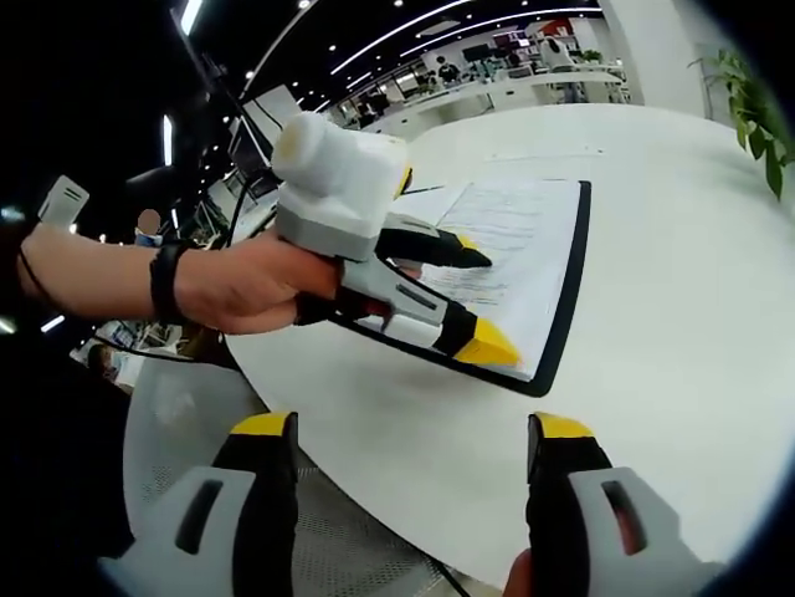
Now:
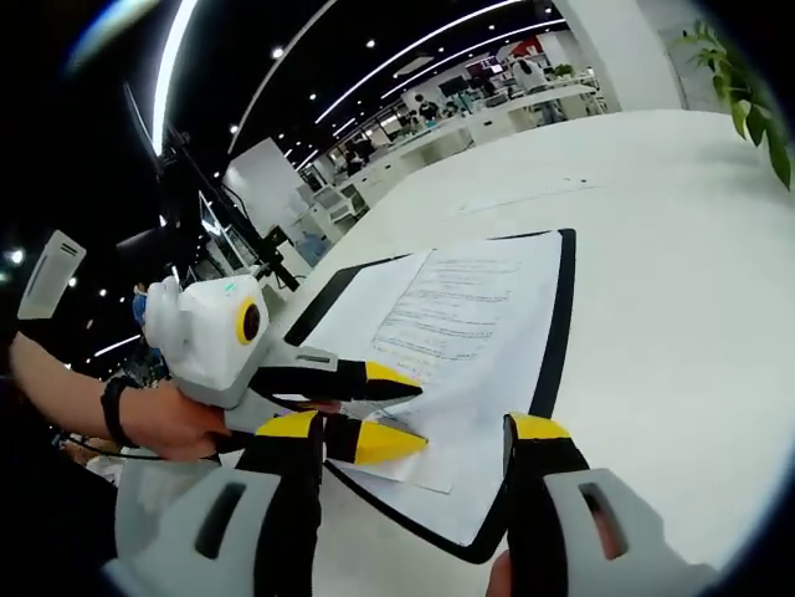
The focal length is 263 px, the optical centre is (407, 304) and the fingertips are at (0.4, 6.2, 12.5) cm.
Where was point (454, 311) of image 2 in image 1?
[494, 224]
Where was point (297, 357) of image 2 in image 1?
[403, 223]
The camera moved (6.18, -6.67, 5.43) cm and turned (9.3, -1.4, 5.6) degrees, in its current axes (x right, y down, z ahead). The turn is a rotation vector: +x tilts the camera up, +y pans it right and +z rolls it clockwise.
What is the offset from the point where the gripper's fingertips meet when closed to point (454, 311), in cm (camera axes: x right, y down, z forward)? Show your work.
Match in image 1: (494, 224)
Lens distortion: too large to triangulate
Estimated depth ≈ 25.8 cm
Right of the camera = (x − centre x) × depth / focal length = (454 − 407) × 25.8 / 263 = 4.6 cm
Down from the camera = (y − centre y) × depth / focal length = (311 − 304) × 25.8 / 263 = 0.7 cm
Offset = (right, down, depth) − fingertips = (4.6, 0.7, 25.8) − (0.4, 6.2, 12.5) = (4.2, -5.5, 13.3) cm
Would the fingertips close on that exact spot? no
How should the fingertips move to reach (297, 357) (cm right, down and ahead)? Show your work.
Match in image 1: (403, 223)
Lens distortion: too large to triangulate
Estimated depth ≈ 19.2 cm
Right of the camera ≈ -8.7 cm
Down from the camera ≈ 4.2 cm
Offset = (right, down, depth) − fingertips = (-8.7, 4.2, 19.2) − (0.4, 6.2, 12.5) = (-9.1, -2.0, 6.7) cm
Would the fingertips close on that exact spot? no
